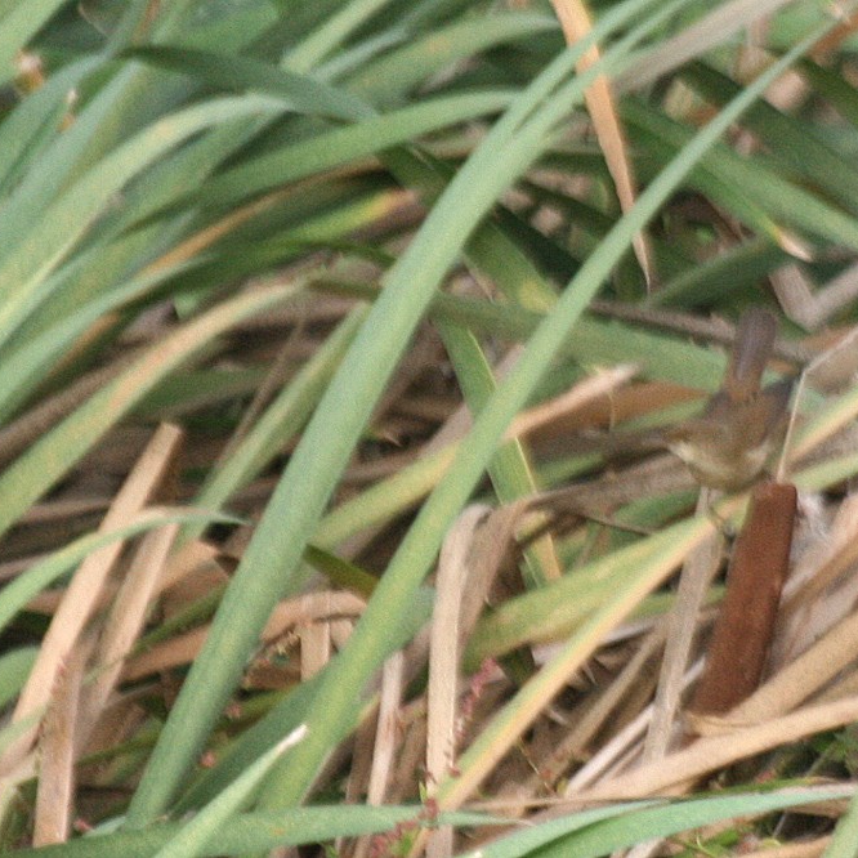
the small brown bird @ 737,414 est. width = 4.3 cm
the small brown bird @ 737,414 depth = 155.7 cm
